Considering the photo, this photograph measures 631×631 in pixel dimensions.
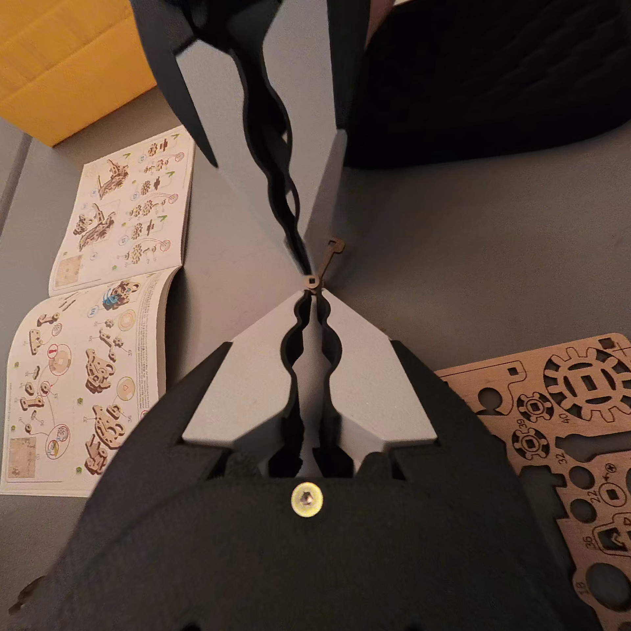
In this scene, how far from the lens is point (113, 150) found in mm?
276

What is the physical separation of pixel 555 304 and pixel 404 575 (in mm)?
136

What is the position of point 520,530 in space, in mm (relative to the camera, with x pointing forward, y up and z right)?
(49, -40, 38)

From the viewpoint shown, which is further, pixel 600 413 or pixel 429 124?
pixel 429 124

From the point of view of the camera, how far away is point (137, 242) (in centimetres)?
21.8

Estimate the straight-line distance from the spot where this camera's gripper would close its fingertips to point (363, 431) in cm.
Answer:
9.8

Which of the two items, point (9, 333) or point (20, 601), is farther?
point (9, 333)

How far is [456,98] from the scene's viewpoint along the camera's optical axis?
14.8cm

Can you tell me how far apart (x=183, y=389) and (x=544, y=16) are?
0.848 ft

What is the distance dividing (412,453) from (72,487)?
22.3cm

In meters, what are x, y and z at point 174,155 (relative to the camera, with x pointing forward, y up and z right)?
(0.241, 0.146, -0.129)

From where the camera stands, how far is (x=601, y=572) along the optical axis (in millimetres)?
94

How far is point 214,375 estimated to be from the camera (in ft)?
0.27

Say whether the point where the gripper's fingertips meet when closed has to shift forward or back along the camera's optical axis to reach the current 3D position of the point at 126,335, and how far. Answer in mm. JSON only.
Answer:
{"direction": "forward", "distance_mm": 23}

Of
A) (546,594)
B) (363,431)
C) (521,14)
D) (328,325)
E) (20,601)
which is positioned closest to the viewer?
(546,594)

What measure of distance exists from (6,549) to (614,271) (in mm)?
381

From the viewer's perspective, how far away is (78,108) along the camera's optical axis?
0.29m

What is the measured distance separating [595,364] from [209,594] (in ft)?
0.50

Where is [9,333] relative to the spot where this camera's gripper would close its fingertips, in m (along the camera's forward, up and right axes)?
(0.084, -0.031, -0.274)

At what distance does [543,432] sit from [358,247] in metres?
0.12

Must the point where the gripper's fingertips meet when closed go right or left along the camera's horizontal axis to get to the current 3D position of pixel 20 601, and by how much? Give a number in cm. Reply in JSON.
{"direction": "left", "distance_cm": 14.2}

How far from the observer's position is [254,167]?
0.382 feet

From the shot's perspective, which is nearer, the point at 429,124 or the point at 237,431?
the point at 237,431

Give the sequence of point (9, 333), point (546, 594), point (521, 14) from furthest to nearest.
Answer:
point (9, 333) > point (521, 14) > point (546, 594)

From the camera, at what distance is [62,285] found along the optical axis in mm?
232

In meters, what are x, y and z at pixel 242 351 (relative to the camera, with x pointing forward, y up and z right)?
(0.092, -0.012, -0.025)

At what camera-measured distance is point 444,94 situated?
5.94 inches
